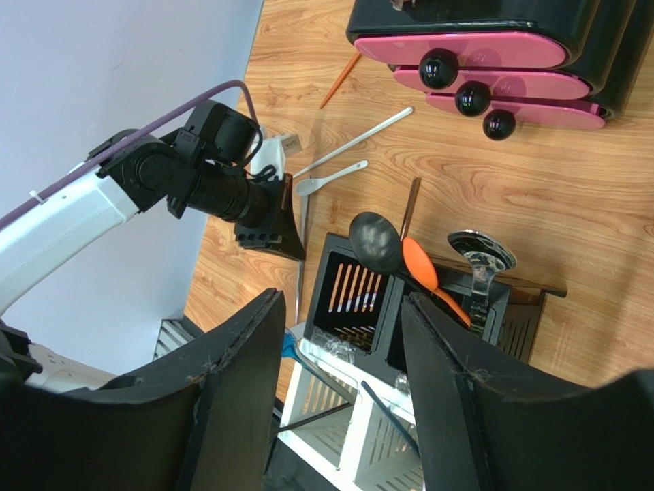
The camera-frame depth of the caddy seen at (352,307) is 18.3 inches.
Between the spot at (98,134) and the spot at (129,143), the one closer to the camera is the spot at (129,143).
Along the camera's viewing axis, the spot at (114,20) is 28.4 inches out.
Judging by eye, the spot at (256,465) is 4.2 inches from the camera.
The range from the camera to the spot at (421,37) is 12.6 inches.
